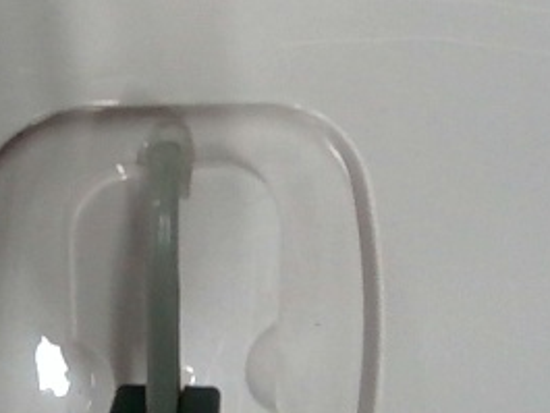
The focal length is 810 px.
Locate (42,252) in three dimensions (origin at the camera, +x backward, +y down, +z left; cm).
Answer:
(-19.0, 1.1, 5.6)

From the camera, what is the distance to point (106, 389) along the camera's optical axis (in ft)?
0.64

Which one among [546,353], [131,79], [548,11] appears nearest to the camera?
[131,79]

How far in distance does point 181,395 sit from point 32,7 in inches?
3.64

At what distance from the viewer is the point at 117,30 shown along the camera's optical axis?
7.33 inches

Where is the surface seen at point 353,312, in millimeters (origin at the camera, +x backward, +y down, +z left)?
(-221, 28, -21)

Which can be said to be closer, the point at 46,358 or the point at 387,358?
the point at 46,358

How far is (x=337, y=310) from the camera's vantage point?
0.719 ft

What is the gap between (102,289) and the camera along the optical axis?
19.1 cm

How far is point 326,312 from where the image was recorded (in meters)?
0.22

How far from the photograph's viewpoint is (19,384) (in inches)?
7.55

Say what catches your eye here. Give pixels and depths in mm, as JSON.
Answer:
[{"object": "handle", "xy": [165, 272], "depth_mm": 173}]

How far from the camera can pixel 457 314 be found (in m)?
0.23

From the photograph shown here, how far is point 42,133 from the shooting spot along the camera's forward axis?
0.19 meters

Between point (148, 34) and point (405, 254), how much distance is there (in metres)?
0.09

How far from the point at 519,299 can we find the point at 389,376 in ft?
0.14

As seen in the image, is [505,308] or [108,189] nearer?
[108,189]

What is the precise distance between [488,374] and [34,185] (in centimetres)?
13.6
